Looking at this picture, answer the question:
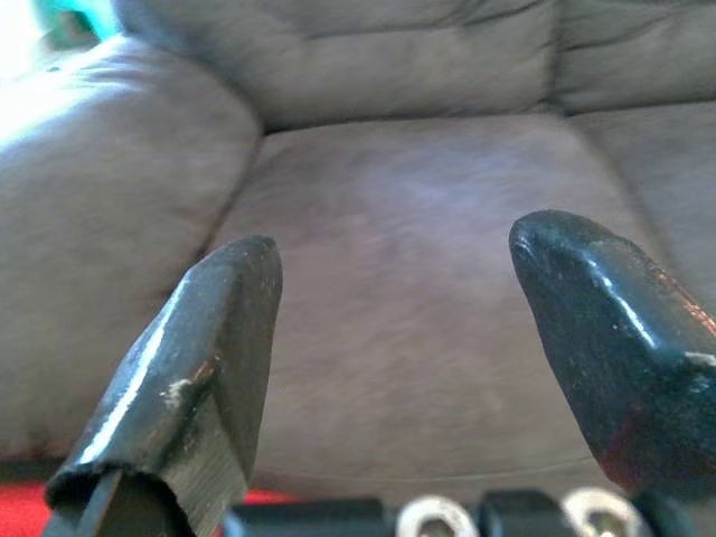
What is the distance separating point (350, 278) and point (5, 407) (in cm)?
27.4

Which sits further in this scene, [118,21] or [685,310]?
[118,21]

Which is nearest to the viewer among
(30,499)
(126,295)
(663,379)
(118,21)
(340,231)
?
(663,379)

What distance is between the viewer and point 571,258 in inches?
2.95

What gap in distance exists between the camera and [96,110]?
1.649ft

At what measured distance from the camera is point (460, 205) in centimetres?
48.6

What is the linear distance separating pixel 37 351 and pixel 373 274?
269 millimetres

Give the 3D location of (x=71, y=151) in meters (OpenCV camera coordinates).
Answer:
(-0.278, -0.107, 0.436)

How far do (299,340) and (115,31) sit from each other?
0.629 metres

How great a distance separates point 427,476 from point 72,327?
0.296 meters

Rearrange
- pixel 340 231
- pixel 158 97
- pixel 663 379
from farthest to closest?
1. pixel 158 97
2. pixel 340 231
3. pixel 663 379

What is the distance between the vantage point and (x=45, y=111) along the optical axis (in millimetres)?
489

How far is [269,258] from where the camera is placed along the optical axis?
0.283ft

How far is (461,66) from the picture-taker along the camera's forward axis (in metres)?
0.658

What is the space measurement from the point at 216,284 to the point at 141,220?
402 millimetres

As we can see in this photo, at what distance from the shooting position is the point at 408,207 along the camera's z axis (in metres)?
0.489

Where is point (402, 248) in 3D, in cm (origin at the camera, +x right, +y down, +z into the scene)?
(4.3, -1.3, 44.5)

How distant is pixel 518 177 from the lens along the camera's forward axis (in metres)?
0.526

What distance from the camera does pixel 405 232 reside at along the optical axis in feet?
1.513

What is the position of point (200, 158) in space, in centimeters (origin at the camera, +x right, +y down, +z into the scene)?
(-18.9, -12.4, 54.2)

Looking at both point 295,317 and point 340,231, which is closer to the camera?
point 295,317

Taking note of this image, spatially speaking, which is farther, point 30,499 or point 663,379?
point 30,499

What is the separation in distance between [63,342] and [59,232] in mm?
98
